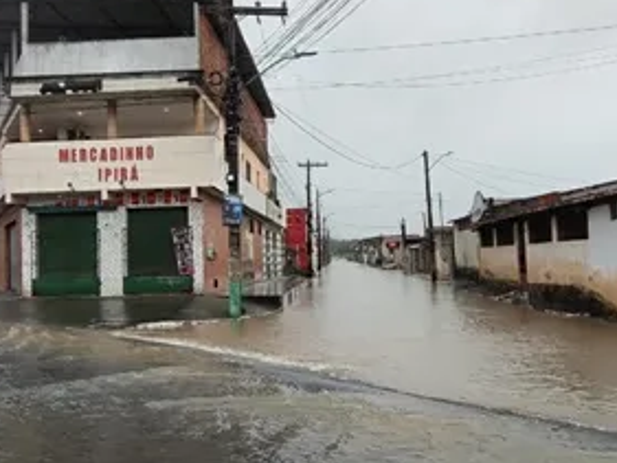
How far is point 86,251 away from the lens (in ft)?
78.3

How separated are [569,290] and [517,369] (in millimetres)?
9945

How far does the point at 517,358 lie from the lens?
424 inches

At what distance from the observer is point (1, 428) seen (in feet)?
21.7

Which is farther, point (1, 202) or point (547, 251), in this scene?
point (1, 202)

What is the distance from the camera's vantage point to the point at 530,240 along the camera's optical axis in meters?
23.1

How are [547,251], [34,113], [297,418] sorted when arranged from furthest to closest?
[34,113] > [547,251] > [297,418]

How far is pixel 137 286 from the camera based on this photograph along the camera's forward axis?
77.1 ft

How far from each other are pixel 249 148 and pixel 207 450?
26.5 m

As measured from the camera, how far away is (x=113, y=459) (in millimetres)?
5609

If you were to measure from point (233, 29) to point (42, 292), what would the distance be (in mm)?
11236

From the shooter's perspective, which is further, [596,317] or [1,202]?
[1,202]

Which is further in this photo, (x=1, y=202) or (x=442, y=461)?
(x=1, y=202)

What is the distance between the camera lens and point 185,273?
923 inches

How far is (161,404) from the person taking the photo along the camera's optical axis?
24.8ft

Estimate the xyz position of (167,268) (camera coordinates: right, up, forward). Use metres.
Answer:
(-4.57, -1.21, 23.61)

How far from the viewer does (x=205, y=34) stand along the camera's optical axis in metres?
24.5

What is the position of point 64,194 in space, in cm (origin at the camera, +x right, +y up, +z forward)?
(-793, 121, 2367)

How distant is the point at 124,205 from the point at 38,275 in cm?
372

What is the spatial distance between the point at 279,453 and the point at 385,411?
70.4 inches

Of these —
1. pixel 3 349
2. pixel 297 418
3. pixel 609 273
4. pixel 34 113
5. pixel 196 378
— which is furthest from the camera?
pixel 34 113

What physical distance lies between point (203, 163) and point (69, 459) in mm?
17966

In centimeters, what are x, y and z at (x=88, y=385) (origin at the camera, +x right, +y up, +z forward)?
(-261, -183, 865)
